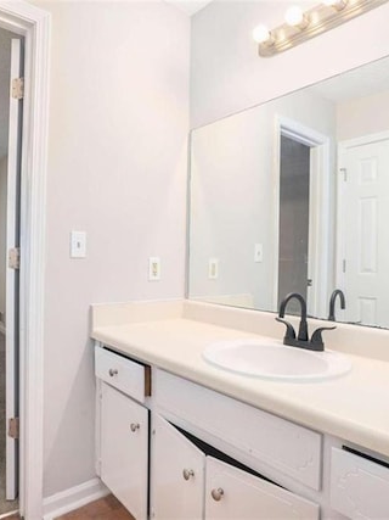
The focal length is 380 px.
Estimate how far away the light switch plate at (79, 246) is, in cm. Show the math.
Endpoints: (79, 230), (78, 258)
Actual size ~ 11.8 cm
Size in pixels = sqrt((79 - 78)**2 + (258 - 230)**2) = 28 px
Depth = focal length * actual size / size in pixels = 380 * 11.8 / 28 = 160.1 cm
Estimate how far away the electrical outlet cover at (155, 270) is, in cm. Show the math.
Endpoints: (154, 256), (154, 280)
Actual size ~ 11.8 cm
Size in pixels = 280 - 256 = 24 px
Depth = focal length * actual size / size in pixels = 380 * 11.8 / 24 = 186.8 cm
